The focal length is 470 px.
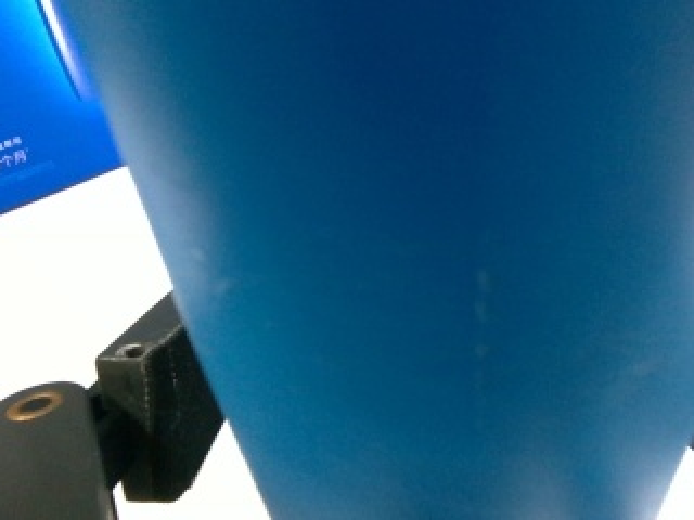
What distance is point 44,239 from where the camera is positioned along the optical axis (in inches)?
11.08

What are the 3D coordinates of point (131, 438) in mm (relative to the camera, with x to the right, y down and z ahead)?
(-31, 26, 71)

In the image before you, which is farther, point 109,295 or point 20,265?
point 20,265

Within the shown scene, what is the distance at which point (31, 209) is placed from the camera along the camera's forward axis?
31.3 centimetres

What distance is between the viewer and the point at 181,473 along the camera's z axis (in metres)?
0.075

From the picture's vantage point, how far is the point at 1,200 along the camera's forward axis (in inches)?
12.16

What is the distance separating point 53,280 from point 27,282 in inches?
0.51

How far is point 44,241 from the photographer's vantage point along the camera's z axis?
279 mm

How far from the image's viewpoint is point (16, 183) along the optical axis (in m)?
0.310

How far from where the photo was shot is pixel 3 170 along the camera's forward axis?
304 millimetres

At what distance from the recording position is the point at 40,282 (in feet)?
0.811

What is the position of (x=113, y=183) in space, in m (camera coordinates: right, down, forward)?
(-0.154, -0.051, 0.329)

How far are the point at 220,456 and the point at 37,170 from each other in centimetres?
25.3

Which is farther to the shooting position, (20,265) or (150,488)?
(20,265)

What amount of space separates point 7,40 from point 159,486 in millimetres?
306

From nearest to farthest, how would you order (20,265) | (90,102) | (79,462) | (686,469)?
(79,462), (686,469), (20,265), (90,102)

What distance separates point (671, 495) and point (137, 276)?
231 mm
